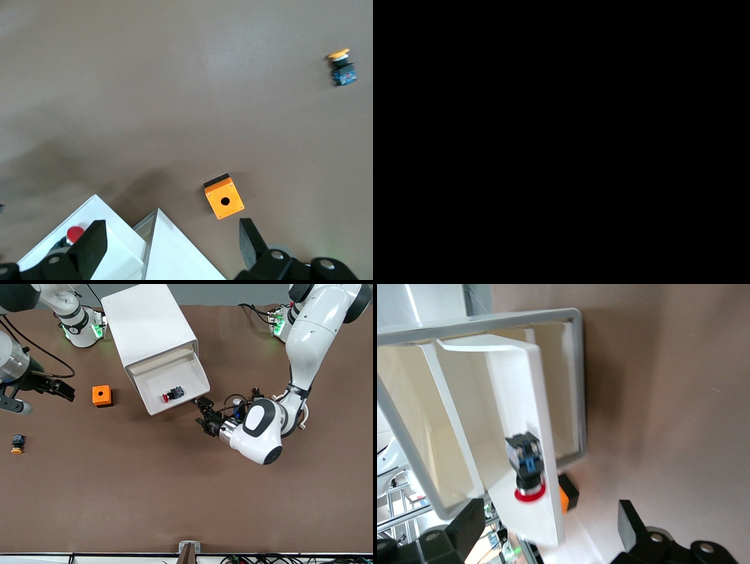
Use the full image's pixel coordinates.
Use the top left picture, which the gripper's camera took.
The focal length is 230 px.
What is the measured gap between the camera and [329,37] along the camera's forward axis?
523 millimetres

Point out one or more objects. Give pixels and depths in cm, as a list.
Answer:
- cabinet [174, 259]: 49.1 cm

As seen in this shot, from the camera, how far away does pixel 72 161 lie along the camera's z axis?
1.927 feet

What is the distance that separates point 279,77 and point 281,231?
42.2cm

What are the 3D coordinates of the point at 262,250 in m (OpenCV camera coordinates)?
(0.038, 0.055, 0.113)

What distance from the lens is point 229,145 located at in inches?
22.81

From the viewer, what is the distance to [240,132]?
57.2 cm

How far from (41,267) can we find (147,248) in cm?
38.2

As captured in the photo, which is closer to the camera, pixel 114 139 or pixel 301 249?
pixel 114 139

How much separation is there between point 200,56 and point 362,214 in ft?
2.02

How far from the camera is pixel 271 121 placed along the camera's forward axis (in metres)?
0.57

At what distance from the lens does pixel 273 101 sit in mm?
555

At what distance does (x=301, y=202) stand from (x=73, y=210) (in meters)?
0.63

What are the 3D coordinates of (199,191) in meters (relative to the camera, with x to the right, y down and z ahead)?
(0.032, 0.136, 0.606)

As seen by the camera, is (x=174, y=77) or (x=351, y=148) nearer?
(x=174, y=77)

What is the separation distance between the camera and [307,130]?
57.1 cm

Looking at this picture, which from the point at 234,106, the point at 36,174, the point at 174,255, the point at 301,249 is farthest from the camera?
the point at 301,249

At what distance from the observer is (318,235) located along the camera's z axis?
63.7 cm
